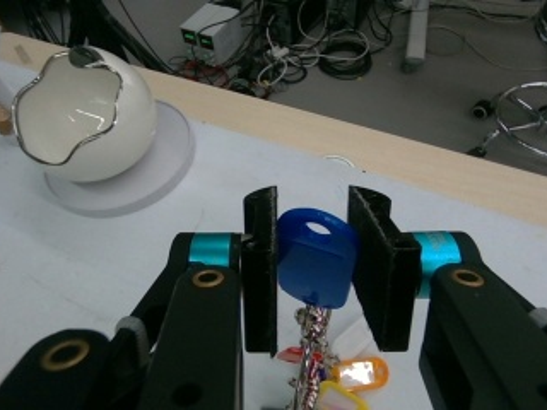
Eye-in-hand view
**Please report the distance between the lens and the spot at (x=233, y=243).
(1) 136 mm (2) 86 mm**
2

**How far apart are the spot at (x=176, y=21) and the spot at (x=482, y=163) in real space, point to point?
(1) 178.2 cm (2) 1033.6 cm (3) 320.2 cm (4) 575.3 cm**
1

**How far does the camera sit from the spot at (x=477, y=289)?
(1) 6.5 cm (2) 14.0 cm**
1

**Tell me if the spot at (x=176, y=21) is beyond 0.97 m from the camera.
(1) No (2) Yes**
2

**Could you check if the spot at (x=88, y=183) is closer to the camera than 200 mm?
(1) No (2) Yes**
1

